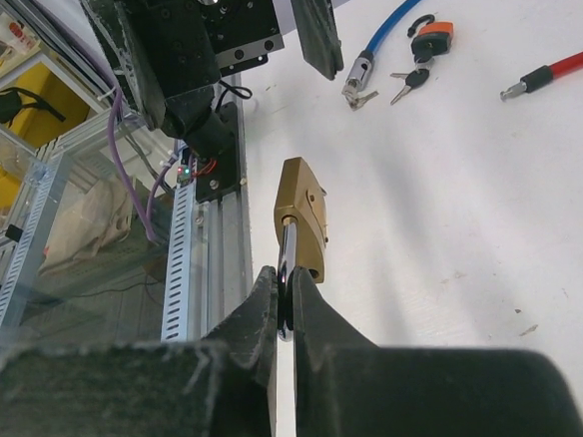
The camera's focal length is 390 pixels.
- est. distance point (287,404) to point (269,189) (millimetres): 262
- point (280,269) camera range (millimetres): 139
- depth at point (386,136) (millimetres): 466
